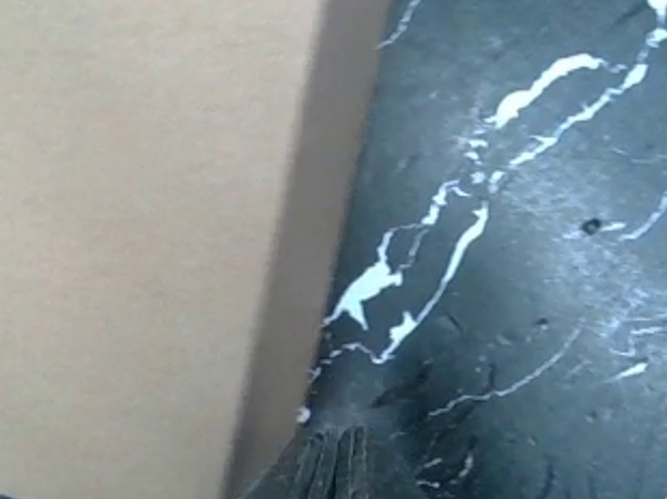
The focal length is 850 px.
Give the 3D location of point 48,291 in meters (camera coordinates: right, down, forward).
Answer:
(-0.047, 0.007, 0.144)

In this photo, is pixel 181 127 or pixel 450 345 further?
pixel 450 345

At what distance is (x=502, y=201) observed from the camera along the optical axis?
0.634ft

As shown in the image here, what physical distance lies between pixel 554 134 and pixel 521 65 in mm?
17

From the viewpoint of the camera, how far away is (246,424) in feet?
0.469

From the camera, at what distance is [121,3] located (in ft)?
0.467

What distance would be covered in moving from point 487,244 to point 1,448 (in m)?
0.110

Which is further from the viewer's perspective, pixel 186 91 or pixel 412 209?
pixel 412 209

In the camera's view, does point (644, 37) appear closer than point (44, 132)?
No

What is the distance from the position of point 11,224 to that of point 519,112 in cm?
11.0

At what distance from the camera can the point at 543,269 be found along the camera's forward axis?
0.628 ft

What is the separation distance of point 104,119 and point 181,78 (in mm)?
14

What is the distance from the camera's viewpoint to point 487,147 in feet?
0.636

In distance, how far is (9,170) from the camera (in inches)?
5.70

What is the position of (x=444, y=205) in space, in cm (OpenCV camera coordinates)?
(2.6, -1.0, 19.5)

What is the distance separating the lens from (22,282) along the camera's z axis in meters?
0.144

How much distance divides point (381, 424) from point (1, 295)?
0.299 ft

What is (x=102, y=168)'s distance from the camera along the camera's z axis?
0.468 ft

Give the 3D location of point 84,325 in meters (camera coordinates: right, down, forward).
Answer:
(-0.041, 0.013, 0.143)

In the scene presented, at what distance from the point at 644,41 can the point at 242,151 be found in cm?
10.1

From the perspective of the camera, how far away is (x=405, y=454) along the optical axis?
196 millimetres
